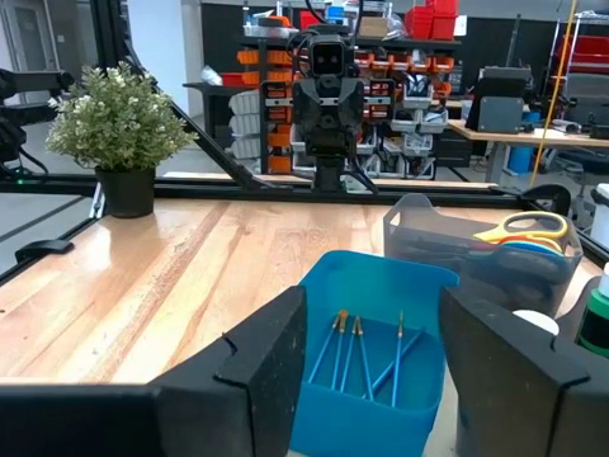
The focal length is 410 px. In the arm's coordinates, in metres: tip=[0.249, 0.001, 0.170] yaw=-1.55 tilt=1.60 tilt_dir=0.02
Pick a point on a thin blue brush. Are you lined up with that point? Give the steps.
Thin blue brush: at (401, 311)
Spot straight below the gripper: below the image
Offset right in the image ≈ 0.066 m
Offset up in the image ≈ 0.271 m
Image right, in the arm's axes = (cos(yaw), sin(yaw)) = (cos(-1.55), sin(-1.55)) = (0.021, -1.000)
Image up, in the arm's axes = (-sin(yaw), cos(yaw)) = (1.000, 0.021)
Move = offset right × image right + offset up × image up = 0.066 × (0.021, -1.000) + 0.271 × (1.000, 0.021) = (0.272, -0.060) m
New position = tip + move = (0.249, 0.001) + (0.272, -0.060) = (0.521, -0.059) m
Length of the move = √(0.272² + (-0.060)²) = 0.279 m
Lined up (within 0.02 m)? 0.279 ≥ 0.02, so no
